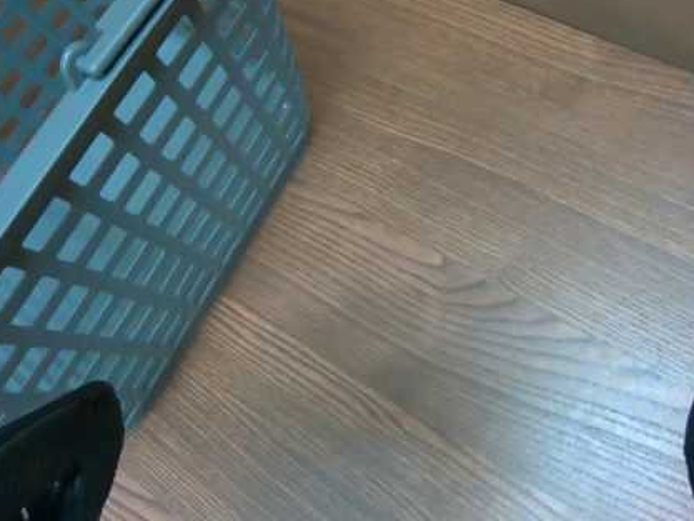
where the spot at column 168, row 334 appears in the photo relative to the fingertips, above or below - above
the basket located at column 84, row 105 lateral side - left
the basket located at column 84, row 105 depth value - 22.1 cm
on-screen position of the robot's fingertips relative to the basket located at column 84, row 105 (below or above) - below
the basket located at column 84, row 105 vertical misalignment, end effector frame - 1.8 cm up
